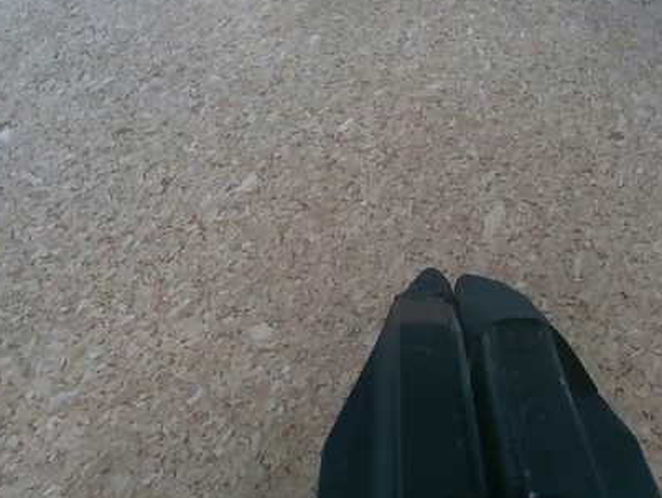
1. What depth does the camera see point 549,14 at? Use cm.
15.9 centimeters or so.
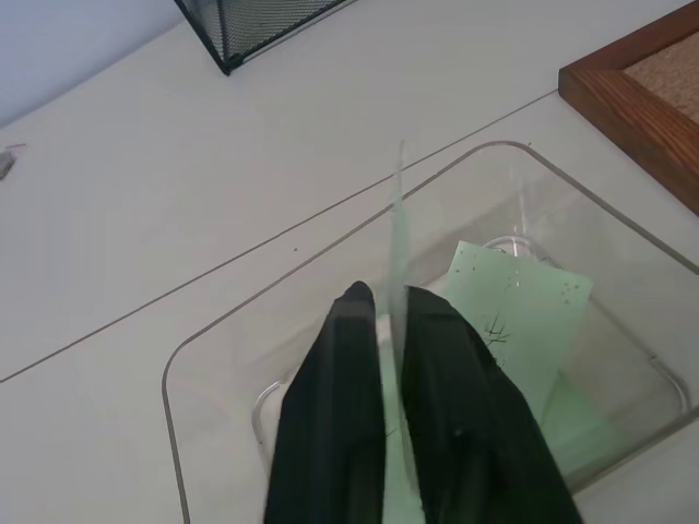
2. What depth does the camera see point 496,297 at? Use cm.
15.2 centimeters or so.
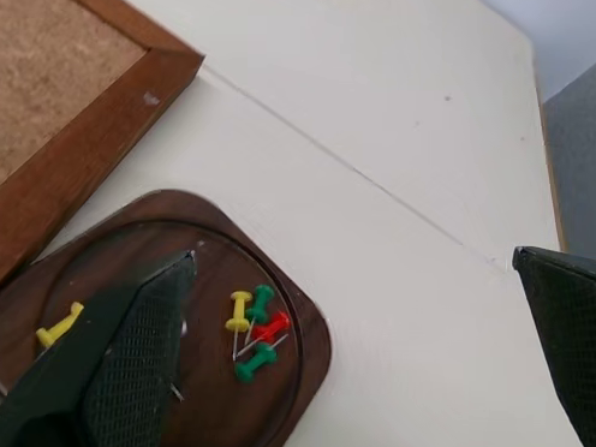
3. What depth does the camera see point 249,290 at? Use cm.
17.2 centimeters or so.
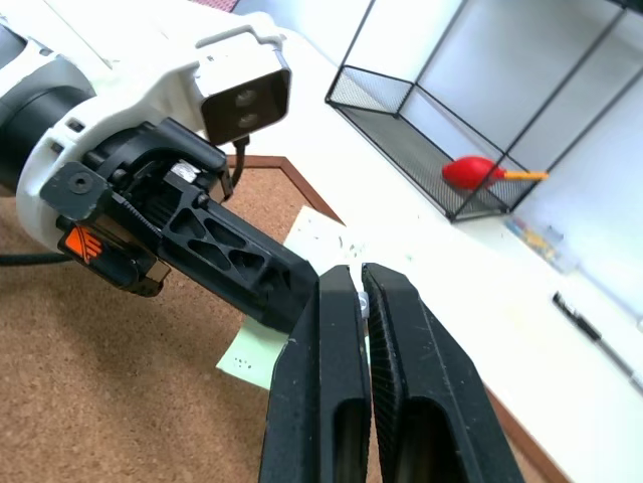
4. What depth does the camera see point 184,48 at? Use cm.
14.6 centimeters or so.
